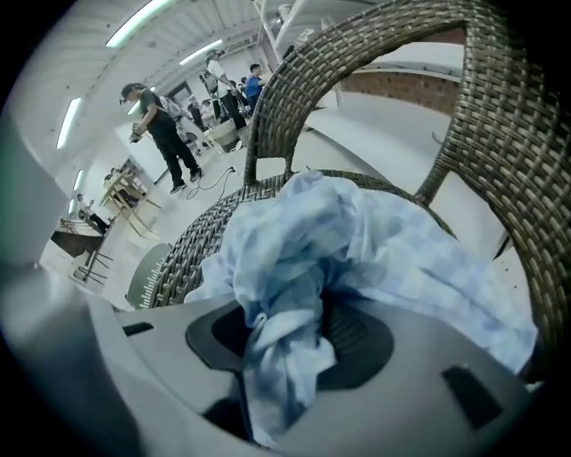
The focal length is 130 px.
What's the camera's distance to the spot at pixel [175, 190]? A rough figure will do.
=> 160 cm
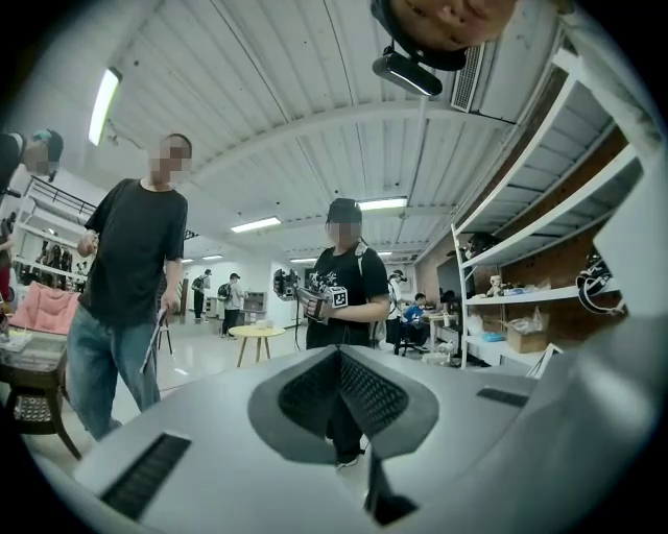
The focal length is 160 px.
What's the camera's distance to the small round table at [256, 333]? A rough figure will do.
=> 142 cm
